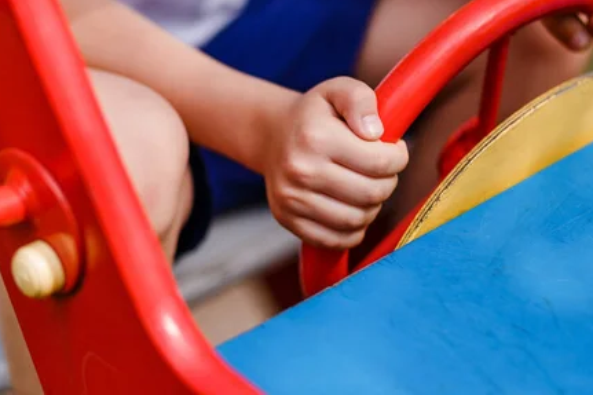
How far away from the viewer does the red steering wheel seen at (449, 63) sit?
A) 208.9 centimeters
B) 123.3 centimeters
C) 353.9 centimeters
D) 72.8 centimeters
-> D) 72.8 centimeters
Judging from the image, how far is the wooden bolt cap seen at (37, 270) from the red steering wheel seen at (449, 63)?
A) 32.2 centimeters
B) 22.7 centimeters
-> B) 22.7 centimeters
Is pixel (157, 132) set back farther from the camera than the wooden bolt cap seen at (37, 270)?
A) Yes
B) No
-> A) Yes
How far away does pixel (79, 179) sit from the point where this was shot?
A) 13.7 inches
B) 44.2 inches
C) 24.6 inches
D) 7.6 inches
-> C) 24.6 inches
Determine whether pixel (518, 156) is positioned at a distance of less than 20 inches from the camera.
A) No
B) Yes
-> A) No
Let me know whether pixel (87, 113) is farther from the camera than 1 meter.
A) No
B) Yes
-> A) No
